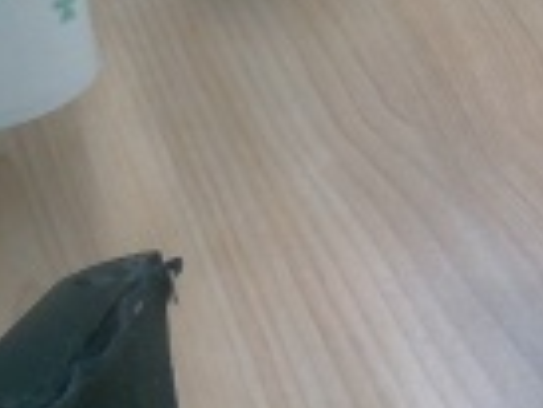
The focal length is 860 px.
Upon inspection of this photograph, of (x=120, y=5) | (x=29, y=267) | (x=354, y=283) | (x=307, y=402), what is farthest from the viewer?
(x=120, y=5)

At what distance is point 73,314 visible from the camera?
3.46 inches

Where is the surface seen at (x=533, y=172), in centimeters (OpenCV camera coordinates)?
(8.2, -1.0, 26.2)

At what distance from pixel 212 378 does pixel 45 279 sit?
0.066 m

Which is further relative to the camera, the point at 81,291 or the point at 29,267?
the point at 29,267

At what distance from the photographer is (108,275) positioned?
0.319 feet

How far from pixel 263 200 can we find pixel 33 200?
0.076m

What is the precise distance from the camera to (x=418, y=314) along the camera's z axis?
236 mm

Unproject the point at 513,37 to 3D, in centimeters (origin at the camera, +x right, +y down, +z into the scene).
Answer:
(8.6, -5.9, 30.3)

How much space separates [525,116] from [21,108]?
0.155 m

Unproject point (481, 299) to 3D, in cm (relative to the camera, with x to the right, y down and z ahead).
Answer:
(5.9, 2.7, 23.6)

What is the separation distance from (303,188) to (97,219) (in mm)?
66

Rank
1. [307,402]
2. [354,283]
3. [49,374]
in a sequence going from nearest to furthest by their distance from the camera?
1. [49,374]
2. [307,402]
3. [354,283]

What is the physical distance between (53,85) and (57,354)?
0.144 meters

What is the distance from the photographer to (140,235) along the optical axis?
0.902ft

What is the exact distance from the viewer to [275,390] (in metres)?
0.230

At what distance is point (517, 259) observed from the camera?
0.794 feet

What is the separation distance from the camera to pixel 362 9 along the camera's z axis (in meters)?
0.327

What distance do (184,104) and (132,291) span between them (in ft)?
0.727

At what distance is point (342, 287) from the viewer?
0.247 metres

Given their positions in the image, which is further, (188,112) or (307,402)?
(188,112)

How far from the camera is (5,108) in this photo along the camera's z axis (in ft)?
0.693

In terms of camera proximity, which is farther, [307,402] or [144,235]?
[144,235]
